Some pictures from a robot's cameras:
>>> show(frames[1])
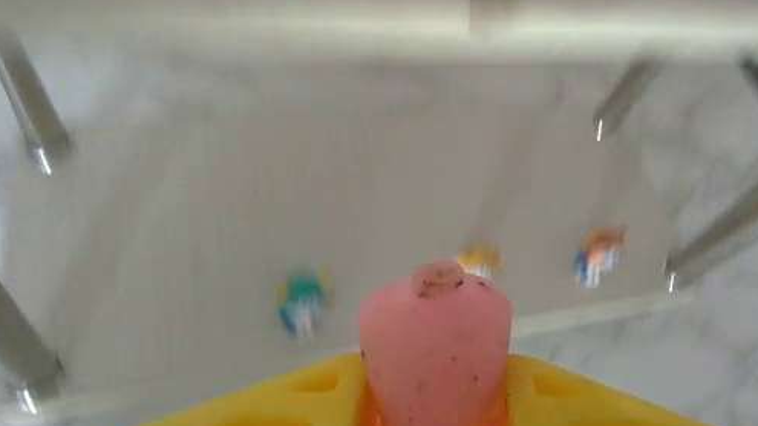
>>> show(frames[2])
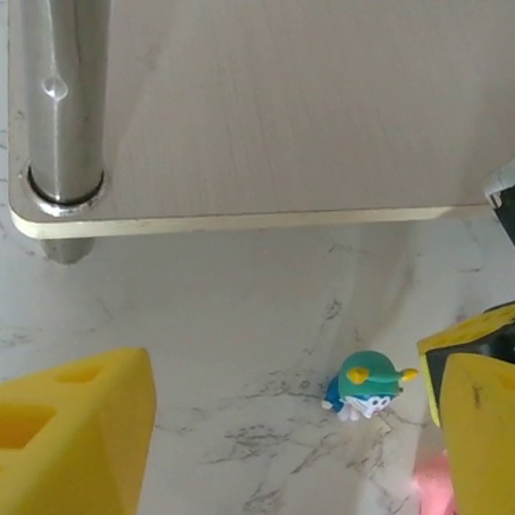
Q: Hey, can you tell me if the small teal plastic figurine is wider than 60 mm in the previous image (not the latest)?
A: nope
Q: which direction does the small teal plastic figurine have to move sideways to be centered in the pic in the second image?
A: left
